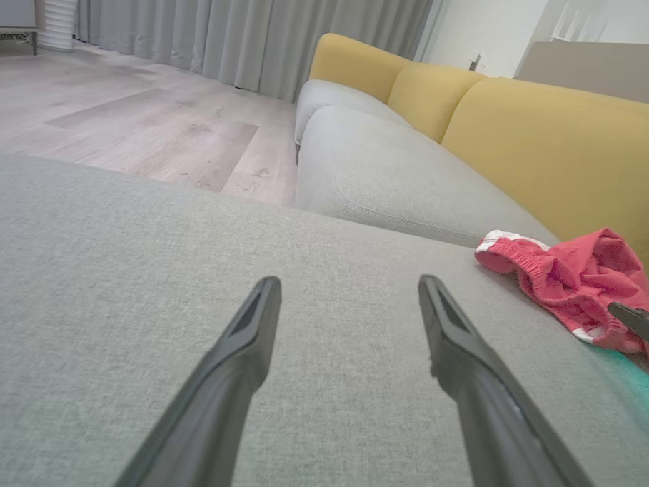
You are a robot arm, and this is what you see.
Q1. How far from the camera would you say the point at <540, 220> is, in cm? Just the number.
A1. 87.0

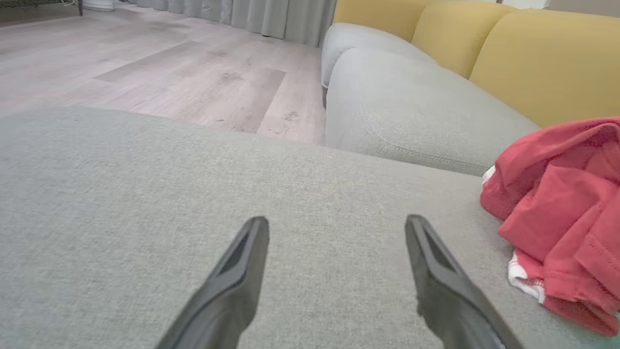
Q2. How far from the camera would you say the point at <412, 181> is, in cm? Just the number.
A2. 36.6

